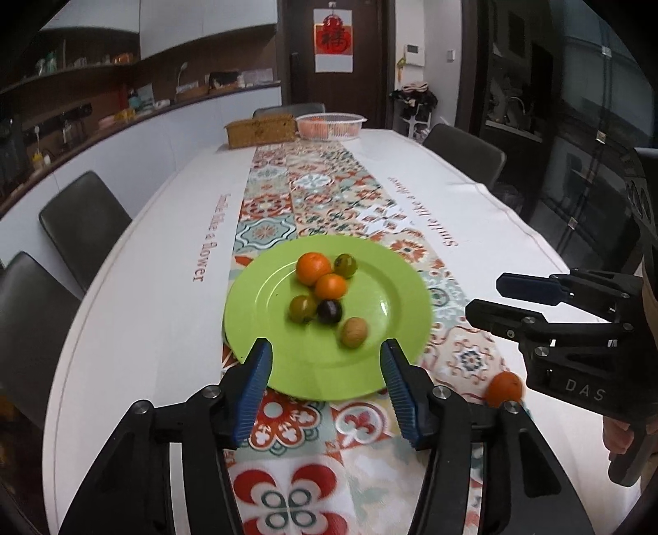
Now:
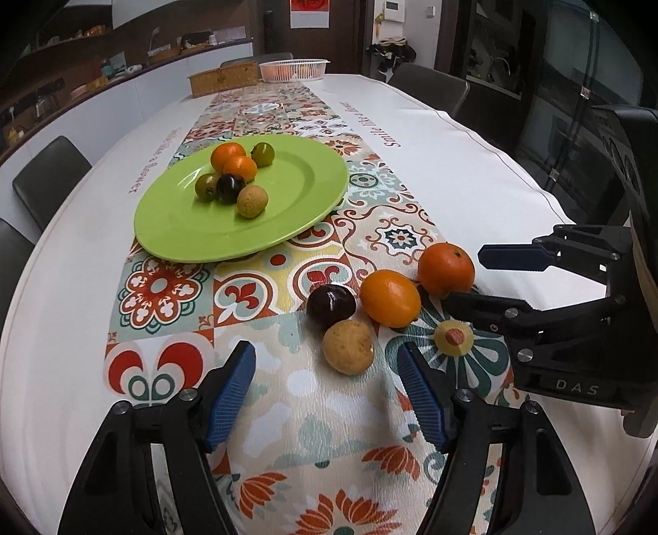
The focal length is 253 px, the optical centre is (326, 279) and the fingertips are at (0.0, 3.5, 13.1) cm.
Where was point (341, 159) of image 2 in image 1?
[415, 270]
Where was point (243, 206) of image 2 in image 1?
[351, 341]
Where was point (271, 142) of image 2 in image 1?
[352, 252]
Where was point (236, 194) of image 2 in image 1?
[335, 321]
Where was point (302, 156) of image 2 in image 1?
[383, 270]
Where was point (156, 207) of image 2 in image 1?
[247, 321]
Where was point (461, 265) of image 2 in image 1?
[517, 391]
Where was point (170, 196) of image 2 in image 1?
[258, 307]
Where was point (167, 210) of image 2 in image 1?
[260, 325]
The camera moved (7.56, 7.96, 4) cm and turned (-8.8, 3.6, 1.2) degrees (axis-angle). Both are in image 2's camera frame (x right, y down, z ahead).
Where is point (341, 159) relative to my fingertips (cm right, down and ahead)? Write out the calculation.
Same point in image 1: (415, 270)
Lens distortion: too large to triangulate
Estimated depth ≈ 23.8 cm
Right of the camera ≈ 1.6 cm
Down from the camera ≈ -12.3 cm
From the fingertips = (right, down, depth) − fingertips = (1.6, -12.3, 23.8) − (0.0, 3.5, 13.1) = (1.6, -15.8, 10.7) cm
If I closed now, would that point be between the fingertips? no
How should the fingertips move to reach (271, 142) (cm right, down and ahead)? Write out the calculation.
Same point in image 1: (352, 252)
Lens distortion: too large to triangulate
Estimated depth ≈ 27.8 cm
Right of the camera ≈ -6.8 cm
Down from the camera ≈ -17.1 cm
From the fingertips = (right, down, depth) − fingertips = (-6.8, -17.1, 27.8) − (0.0, 3.5, 13.1) = (-6.8, -20.6, 14.7) cm
If I closed now, would that point be between the fingertips? no
